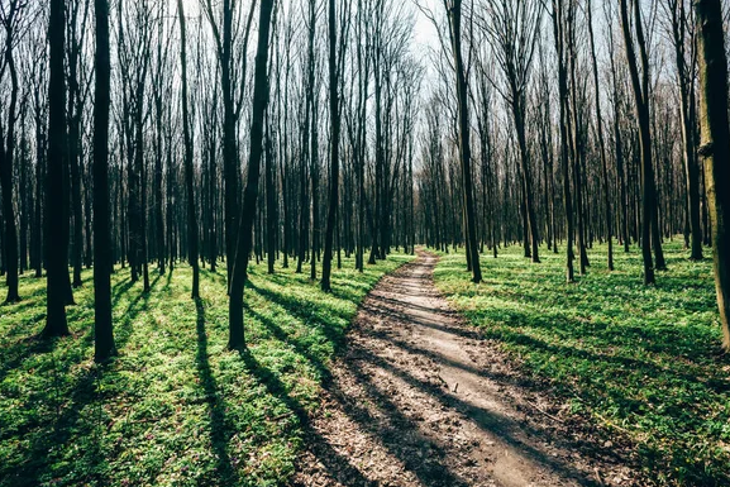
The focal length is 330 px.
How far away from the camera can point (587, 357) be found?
18.0 feet

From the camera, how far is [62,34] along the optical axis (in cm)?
764

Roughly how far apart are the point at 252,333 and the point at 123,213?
26.3 metres

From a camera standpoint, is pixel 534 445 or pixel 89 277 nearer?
pixel 534 445

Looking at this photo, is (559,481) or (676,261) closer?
(559,481)

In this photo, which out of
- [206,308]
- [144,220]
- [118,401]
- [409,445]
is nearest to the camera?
[409,445]

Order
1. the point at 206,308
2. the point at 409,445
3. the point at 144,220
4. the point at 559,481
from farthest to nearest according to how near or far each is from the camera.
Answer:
the point at 144,220 > the point at 206,308 > the point at 409,445 > the point at 559,481

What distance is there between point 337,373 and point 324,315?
11.6 ft

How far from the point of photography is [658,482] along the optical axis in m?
3.11

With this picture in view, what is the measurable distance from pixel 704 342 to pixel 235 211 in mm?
13882

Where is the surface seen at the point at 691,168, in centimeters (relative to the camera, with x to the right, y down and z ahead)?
(1483, -339, 1510)

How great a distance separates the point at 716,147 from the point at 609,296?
5089mm

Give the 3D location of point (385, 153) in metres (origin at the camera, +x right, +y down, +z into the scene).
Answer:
(1.70, -7.70, 28.06)

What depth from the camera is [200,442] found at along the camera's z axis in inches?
156

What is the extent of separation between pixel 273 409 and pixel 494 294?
8.25 metres

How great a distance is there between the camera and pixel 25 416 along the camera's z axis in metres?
4.50

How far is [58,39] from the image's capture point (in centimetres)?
756

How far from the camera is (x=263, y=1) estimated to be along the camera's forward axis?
7.06m

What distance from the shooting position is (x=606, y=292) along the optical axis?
31.1ft

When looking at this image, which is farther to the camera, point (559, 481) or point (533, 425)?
point (533, 425)

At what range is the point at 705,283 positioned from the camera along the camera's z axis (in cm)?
921

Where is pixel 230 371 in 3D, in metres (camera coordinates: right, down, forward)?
(-2.46, 2.34, 5.92)

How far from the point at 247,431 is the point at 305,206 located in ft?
56.1
